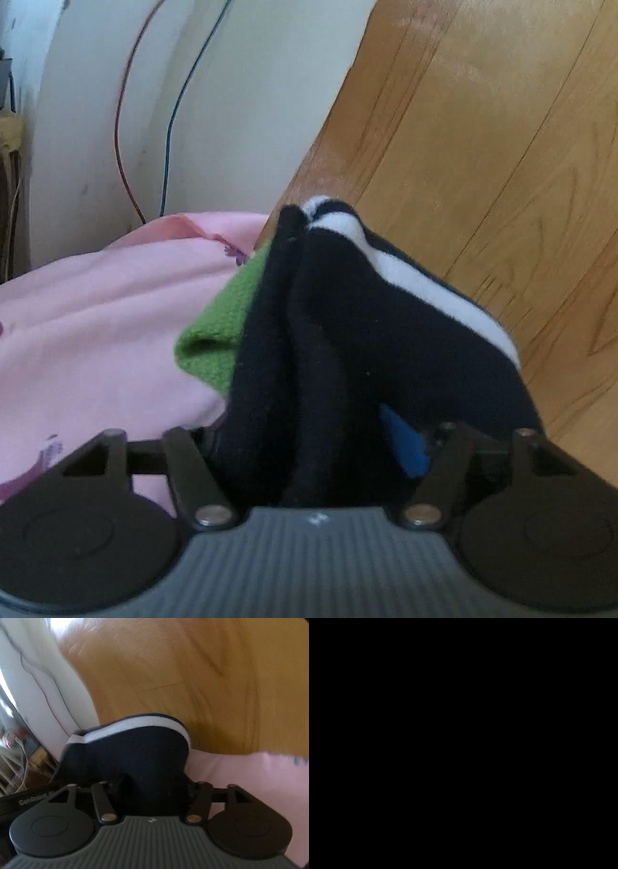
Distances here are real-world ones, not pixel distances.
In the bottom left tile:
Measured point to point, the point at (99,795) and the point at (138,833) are 40 millimetres apart.
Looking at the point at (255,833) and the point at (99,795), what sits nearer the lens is the point at (255,833).
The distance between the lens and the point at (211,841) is 45 millimetres.
